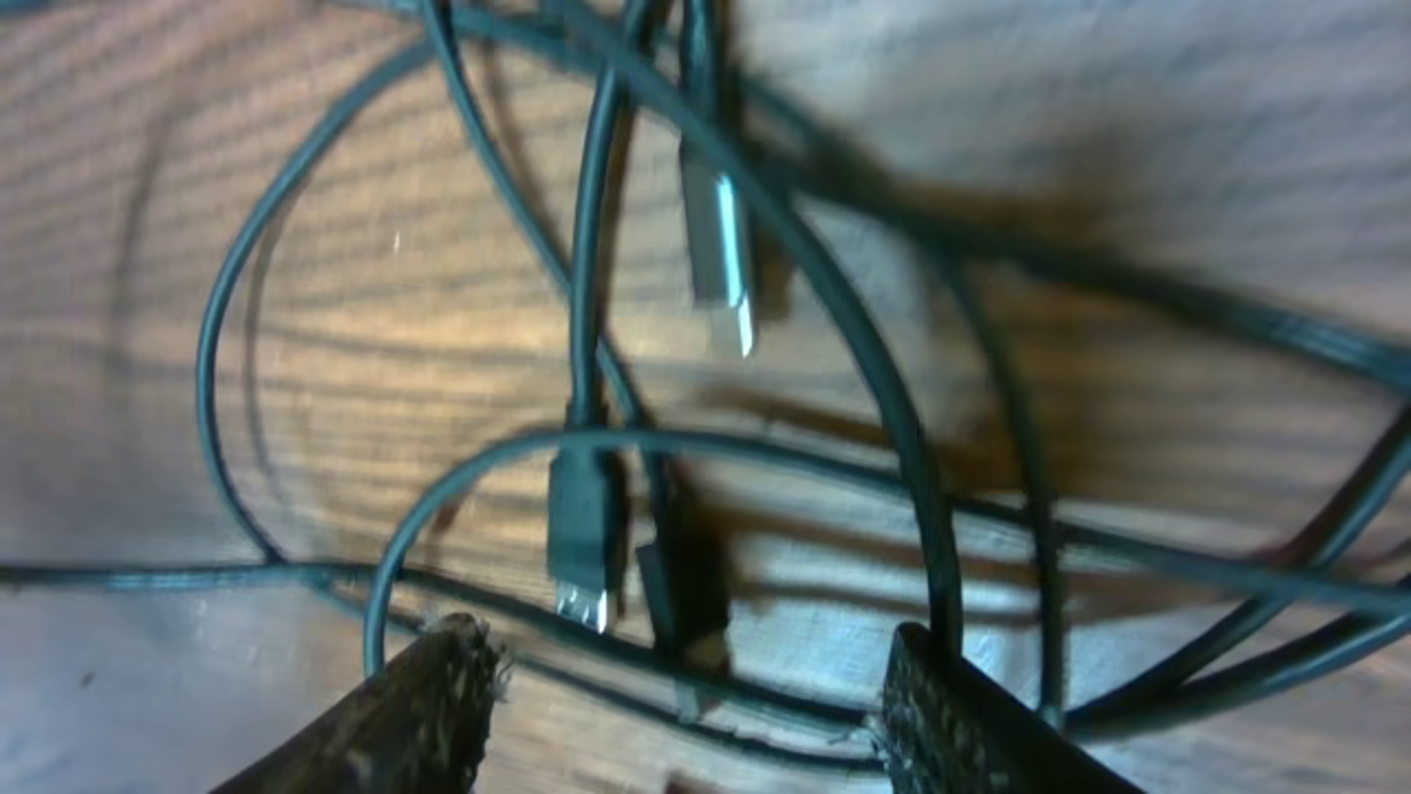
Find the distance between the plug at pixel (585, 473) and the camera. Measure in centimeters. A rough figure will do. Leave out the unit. 13
